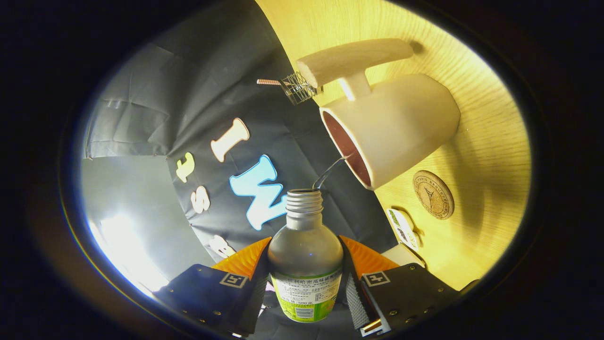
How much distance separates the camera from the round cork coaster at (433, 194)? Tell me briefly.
Roughly 6.2 inches from the viewpoint.
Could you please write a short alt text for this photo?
Gripper at a bottle near a mug and letters
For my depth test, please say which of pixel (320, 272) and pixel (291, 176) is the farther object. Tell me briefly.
Pixel (291, 176) is the more distant one.
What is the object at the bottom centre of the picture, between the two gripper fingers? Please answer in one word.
Bottle
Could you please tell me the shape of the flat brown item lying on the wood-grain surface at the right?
It is round, like a disc.
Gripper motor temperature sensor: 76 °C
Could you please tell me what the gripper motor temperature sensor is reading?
The gripper motor temperature sensor reads 76 °C.
